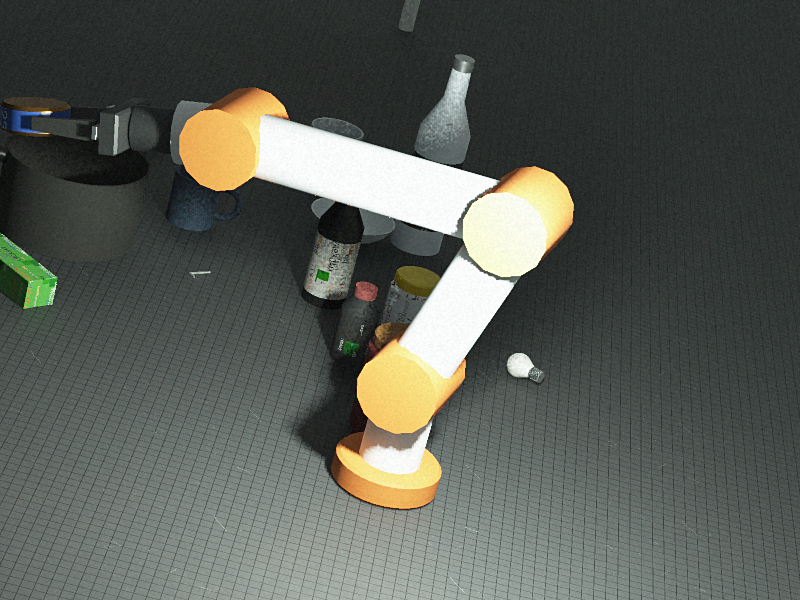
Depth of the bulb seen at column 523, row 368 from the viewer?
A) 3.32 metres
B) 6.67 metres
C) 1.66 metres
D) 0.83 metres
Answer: A
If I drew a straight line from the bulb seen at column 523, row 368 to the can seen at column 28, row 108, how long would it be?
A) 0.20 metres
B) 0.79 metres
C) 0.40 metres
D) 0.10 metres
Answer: B
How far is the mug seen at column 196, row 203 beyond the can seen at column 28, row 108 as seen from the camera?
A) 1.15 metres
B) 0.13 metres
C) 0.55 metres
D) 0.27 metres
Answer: C
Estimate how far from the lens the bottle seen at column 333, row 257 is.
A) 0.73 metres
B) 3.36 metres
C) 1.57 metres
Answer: B
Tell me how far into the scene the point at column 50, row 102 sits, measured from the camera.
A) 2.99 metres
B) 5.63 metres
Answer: A
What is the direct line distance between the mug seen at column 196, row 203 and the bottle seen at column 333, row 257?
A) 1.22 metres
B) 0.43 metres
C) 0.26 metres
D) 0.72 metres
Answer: C
